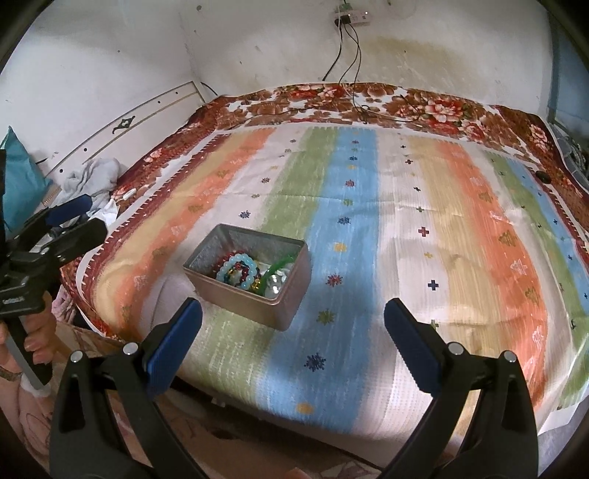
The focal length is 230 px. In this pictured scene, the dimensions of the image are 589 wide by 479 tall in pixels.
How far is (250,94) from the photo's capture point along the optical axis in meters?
1.07

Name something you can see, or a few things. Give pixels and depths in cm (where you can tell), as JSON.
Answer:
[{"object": "blue bracelet", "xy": [239, 272]}, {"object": "striped cloth", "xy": [423, 220], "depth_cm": 35.7}]

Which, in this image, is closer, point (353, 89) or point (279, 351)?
point (279, 351)

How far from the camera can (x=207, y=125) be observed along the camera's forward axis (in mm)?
911

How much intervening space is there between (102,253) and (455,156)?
0.97 meters

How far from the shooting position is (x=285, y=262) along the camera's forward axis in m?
0.32

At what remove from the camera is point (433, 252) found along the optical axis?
12.10 inches

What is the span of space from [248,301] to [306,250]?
0.304 feet

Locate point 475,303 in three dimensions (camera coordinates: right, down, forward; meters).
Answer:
(0.250, 0.089, 0.228)

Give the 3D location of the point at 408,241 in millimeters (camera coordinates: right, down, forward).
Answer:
(182, 5, 331)

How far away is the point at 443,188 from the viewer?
408 millimetres

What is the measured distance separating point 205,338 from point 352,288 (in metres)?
0.21

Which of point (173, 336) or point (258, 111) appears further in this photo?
point (258, 111)

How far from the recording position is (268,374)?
222 mm

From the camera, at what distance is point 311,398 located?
199 millimetres

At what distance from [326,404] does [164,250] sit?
0.38m

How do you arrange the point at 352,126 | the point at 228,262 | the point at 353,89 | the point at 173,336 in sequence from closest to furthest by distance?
the point at 173,336, the point at 228,262, the point at 352,126, the point at 353,89

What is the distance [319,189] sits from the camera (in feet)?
1.50
